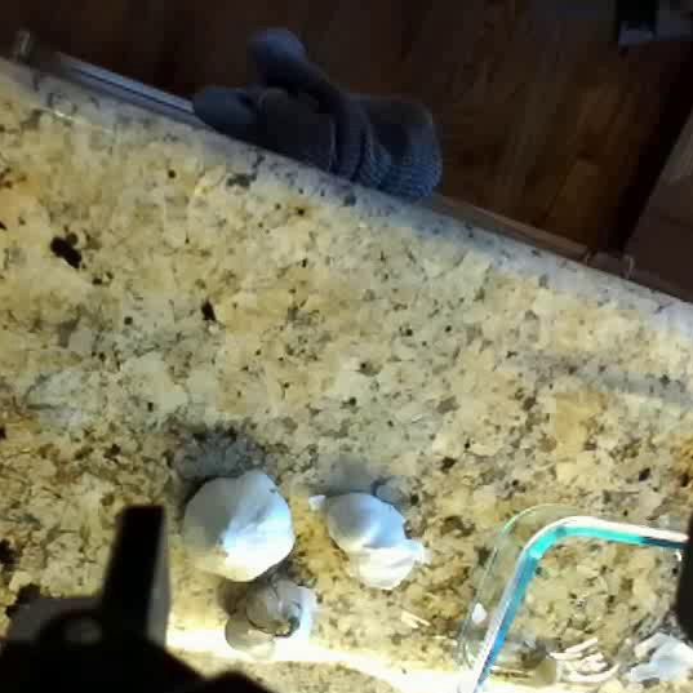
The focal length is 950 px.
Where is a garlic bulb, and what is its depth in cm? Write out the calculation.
Location: (238, 514)
Edge pixels: (191, 556), (281, 498)
Apparent size = sqrt((281 - 191)^2 + (556 - 498)^2) = 107 px
True size ≈ 5.8 cm
Depth = focal length * true size / apparent size = 950 * 5.8 / 107 = 51.5 cm
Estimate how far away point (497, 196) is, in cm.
151.0
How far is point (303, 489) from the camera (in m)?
0.543
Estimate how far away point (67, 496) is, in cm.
52.1
